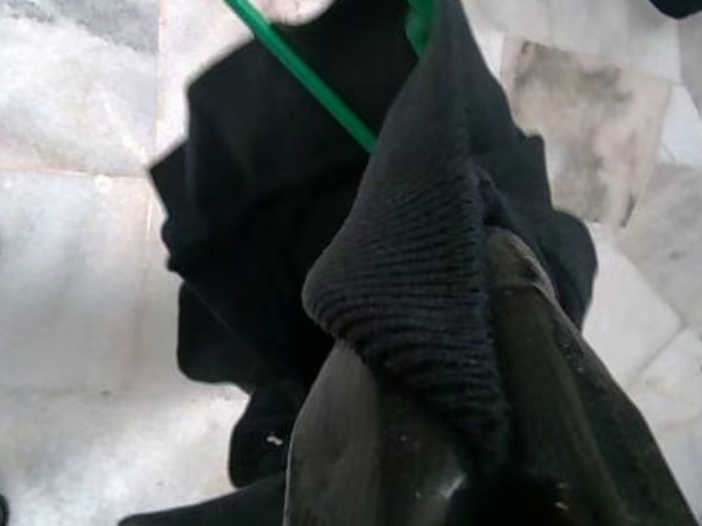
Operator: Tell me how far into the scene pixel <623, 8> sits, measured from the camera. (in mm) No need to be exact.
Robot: ~1072 millimetres.
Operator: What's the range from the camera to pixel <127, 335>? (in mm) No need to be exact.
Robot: ~738 millimetres.
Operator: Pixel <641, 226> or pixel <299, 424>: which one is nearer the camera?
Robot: Pixel <299, 424>.
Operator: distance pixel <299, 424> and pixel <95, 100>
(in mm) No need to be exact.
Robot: ~792 millimetres.
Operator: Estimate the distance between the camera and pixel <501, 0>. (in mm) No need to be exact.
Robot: ~992 millimetres.
